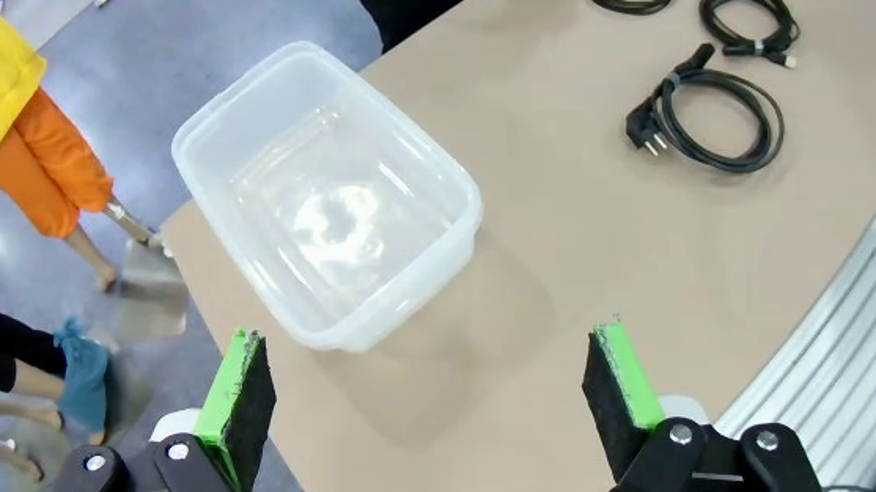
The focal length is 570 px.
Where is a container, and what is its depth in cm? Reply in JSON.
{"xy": [342, 211], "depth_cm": 64.2}
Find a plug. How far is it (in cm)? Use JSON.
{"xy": [642, 128], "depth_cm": 59.3}
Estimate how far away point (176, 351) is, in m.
1.63
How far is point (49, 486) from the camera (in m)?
1.44
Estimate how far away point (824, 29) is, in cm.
63.8
